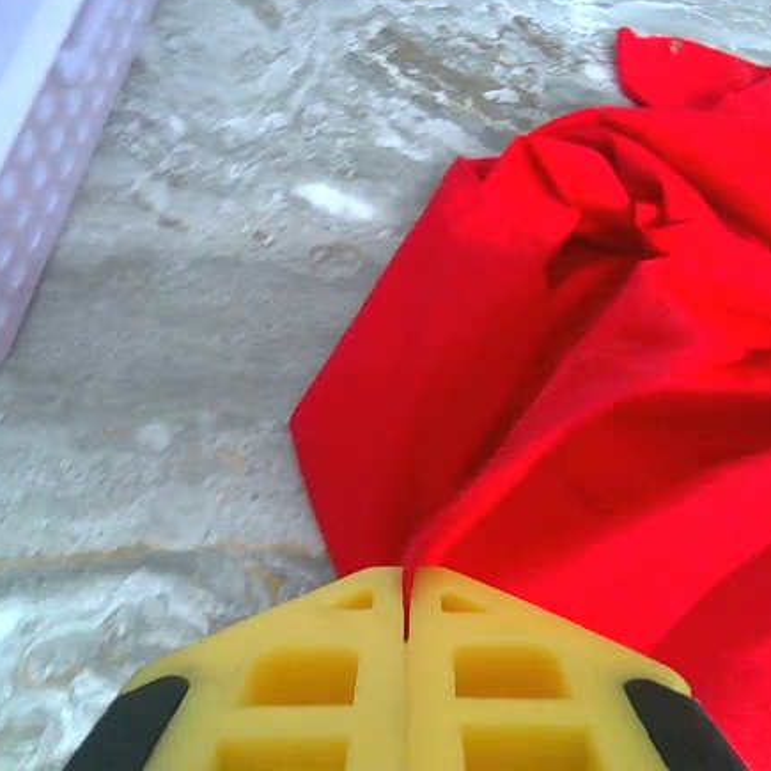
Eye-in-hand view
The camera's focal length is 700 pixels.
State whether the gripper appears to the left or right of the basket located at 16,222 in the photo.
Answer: right
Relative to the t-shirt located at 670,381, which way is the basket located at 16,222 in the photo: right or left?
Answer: left
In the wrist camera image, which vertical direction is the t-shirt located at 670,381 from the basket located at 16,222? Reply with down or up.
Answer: down
